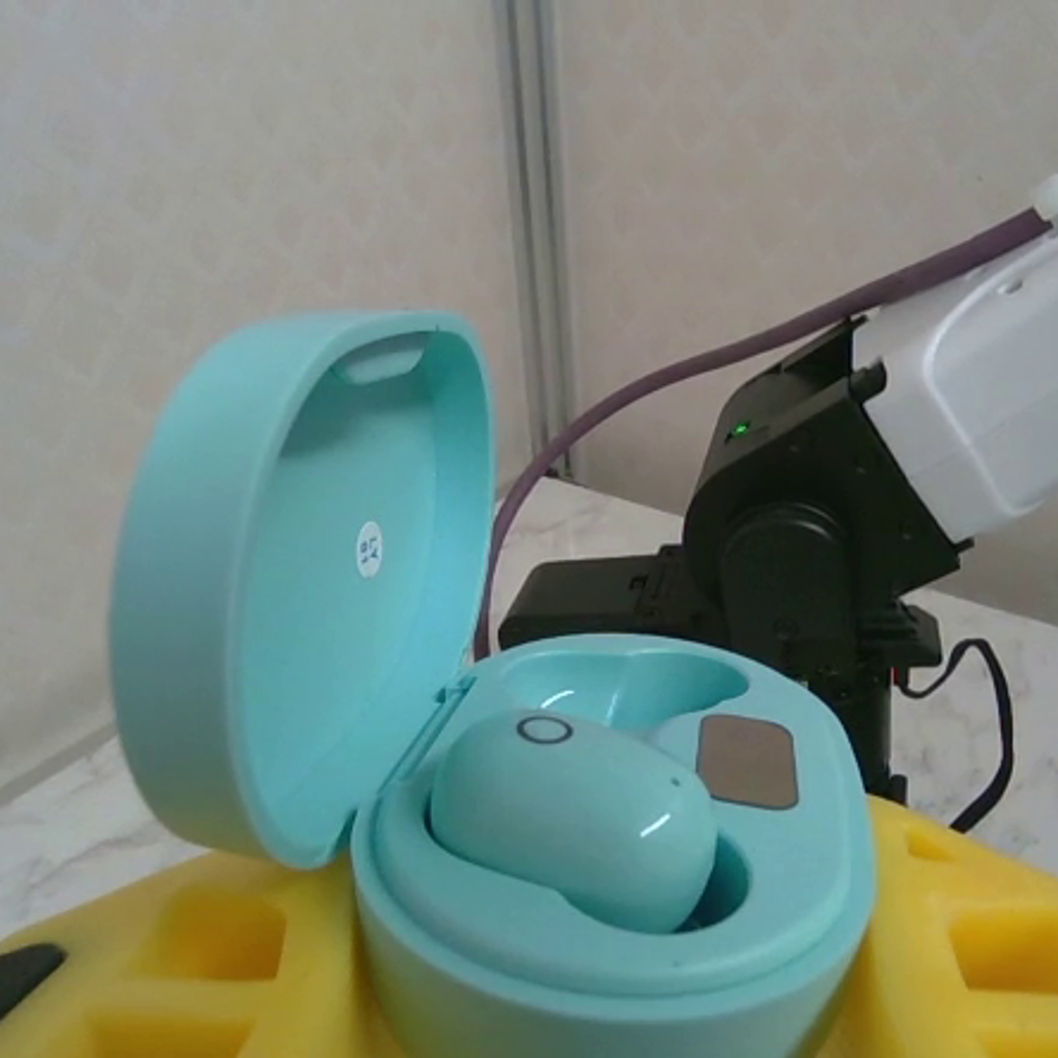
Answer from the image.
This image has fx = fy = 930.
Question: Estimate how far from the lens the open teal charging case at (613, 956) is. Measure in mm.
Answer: 58mm, roughly.

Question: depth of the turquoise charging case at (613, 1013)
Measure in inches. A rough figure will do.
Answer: Maybe 2in.

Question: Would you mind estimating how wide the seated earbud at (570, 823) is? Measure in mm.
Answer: 13mm

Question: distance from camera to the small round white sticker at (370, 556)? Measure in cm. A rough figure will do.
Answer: Its depth is about 9cm.

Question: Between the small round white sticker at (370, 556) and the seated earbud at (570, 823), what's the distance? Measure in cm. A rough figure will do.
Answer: They're about 4cm apart.

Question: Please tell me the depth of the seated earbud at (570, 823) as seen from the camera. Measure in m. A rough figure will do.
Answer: Looks like 0.07m.

